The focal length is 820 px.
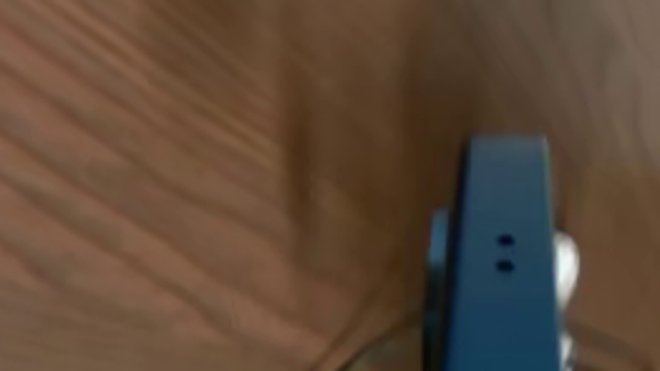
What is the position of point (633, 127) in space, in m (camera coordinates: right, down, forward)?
(0.241, -0.047, 0.624)

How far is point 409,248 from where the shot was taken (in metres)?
0.462

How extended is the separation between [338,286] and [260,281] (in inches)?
2.18

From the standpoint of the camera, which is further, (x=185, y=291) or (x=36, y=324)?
(x=185, y=291)

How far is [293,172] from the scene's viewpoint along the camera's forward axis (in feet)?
1.253

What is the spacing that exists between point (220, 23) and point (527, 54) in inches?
8.82

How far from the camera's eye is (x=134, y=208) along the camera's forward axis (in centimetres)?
33.0

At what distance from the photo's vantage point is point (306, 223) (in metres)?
0.397

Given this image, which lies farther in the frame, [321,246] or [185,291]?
[321,246]

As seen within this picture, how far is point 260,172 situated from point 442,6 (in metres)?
0.130

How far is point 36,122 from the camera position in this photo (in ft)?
0.962

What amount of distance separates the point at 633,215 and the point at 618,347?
0.149m

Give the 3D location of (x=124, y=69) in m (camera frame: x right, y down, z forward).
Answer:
(-0.070, -0.040, 0.308)

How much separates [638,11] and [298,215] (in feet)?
1.070

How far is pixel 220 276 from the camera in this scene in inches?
14.56

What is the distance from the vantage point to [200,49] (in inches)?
12.85

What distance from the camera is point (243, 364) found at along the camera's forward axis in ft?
1.306

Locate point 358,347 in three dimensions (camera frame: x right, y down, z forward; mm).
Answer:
(17, 90, 458)

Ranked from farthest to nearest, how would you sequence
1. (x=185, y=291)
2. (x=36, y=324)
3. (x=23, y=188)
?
(x=185, y=291), (x=36, y=324), (x=23, y=188)

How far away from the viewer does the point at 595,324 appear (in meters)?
0.693

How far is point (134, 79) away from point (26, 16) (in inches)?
1.74

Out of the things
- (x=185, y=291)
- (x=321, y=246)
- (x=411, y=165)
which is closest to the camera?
(x=185, y=291)
